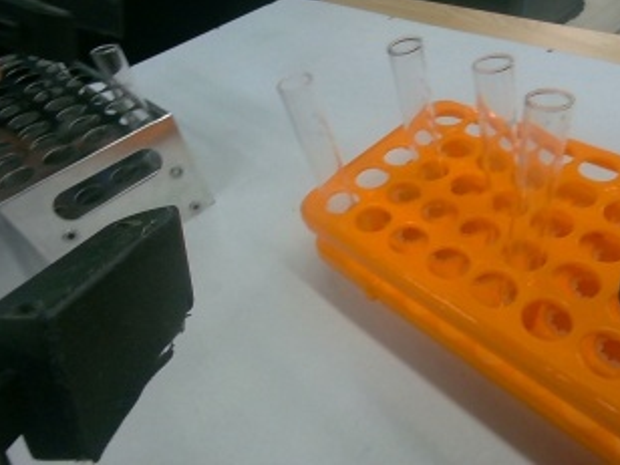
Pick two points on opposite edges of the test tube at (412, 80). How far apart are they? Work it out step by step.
True span ~ 5.1 cm
Edges: (403, 37), (425, 143)
Apparent span = sqrt((425 - 403)**2 + (143 - 37)**2) = 108 px
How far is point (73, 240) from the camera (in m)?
0.252
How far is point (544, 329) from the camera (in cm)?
16.0
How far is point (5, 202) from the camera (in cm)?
22.1
